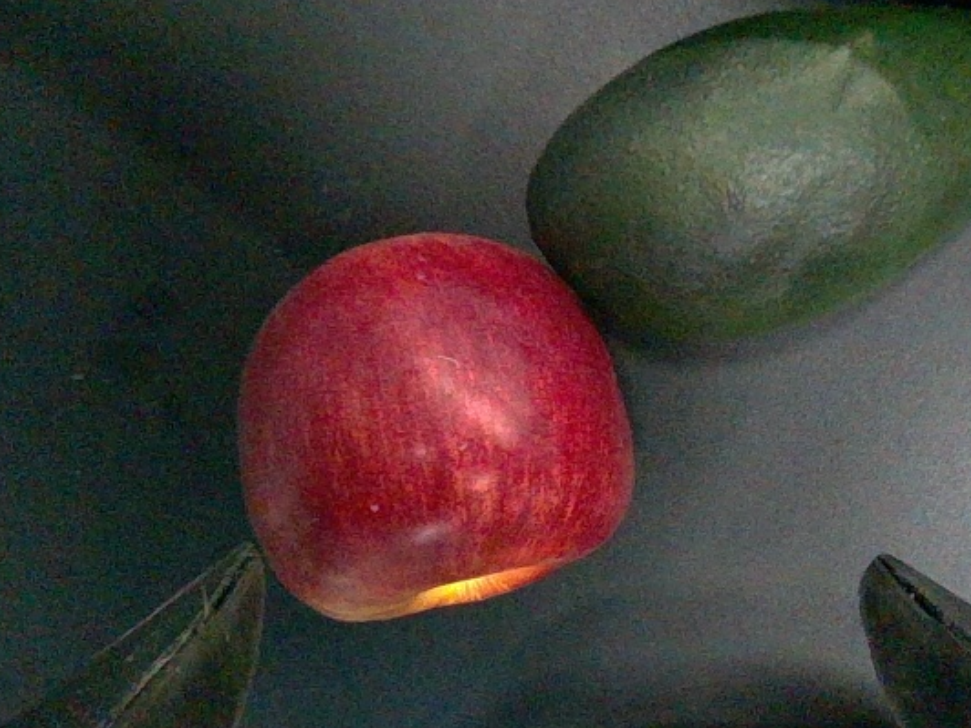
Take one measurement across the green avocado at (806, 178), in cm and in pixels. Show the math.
Physical size ≈ 5.1 cm
Endpoints: (749, 17), (849, 299)
Apparent size = √((849 − 749)² + (299 − 17)²) = 299 px
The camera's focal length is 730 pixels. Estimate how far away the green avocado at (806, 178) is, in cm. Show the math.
Depth = focal length × physical size ÷ apparent size = 730 × 5.1 ÷ 299 = 12.5 cm
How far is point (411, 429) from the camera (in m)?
0.114
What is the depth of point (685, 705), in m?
0.189
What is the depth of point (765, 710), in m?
0.184
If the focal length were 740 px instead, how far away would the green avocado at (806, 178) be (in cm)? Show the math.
Depth = focal length × physical size ÷ apparent size = 740 × 5.1 ÷ 299 = 12.6 cm
